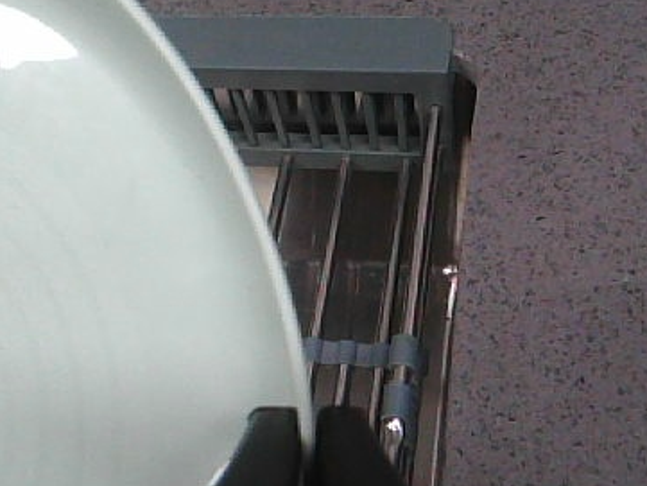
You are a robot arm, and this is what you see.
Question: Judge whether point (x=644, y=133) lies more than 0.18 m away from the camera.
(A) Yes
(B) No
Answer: A

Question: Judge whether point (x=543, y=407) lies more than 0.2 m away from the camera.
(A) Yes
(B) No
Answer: A

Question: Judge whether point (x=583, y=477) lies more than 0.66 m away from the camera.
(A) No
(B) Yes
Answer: A

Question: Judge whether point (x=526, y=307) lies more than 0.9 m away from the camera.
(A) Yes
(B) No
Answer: B

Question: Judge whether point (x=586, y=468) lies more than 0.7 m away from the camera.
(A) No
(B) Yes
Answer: A

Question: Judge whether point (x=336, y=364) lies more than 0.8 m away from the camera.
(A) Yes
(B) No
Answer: B

